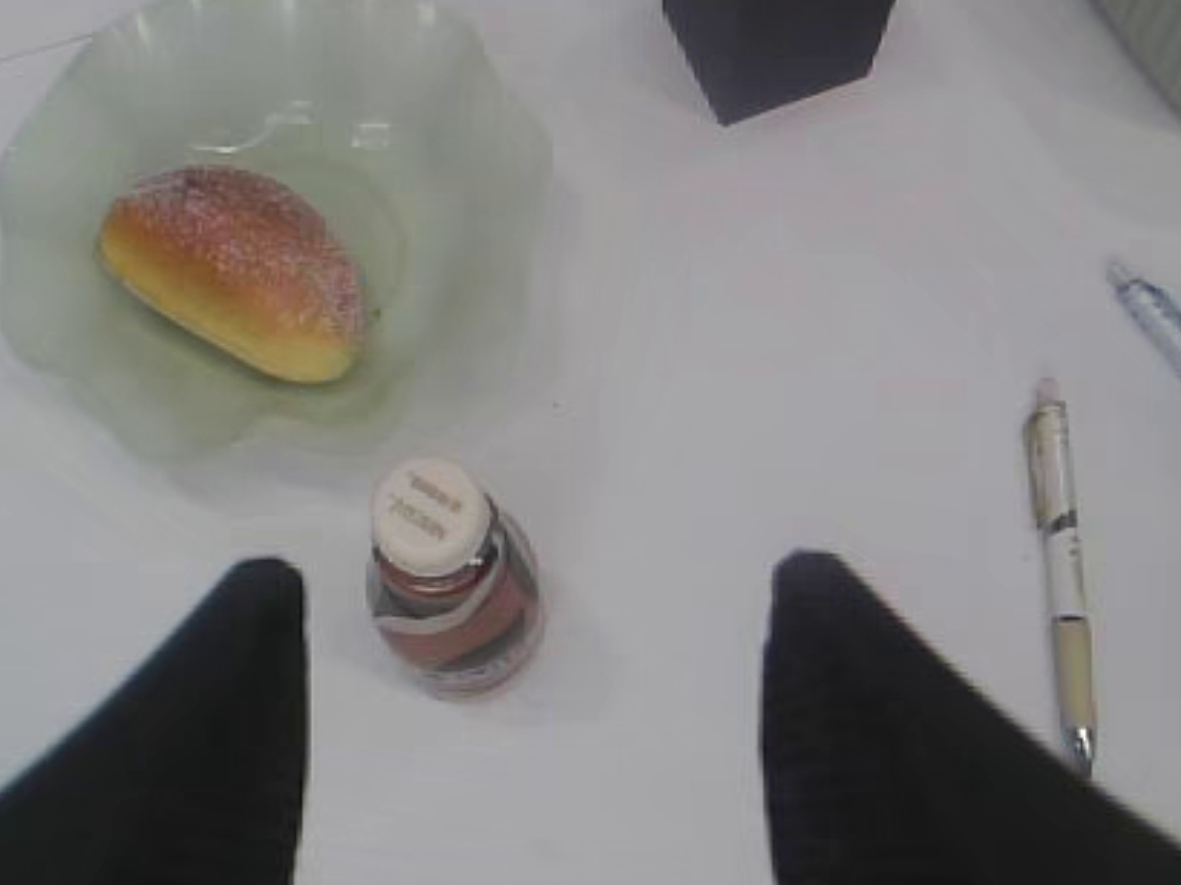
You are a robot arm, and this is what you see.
The oval golden-brown bread seen at [214, 246] lies at roughly 21.0 inches from the camera.
The width across the white cap seen at [433, 511] works out to 1.2 inches.
The estimated length of the oval golden-brown bread seen at [214, 246] is 4.2 inches.
The real width of the oval golden-brown bread seen at [214, 246] is roughly 2.7 inches.
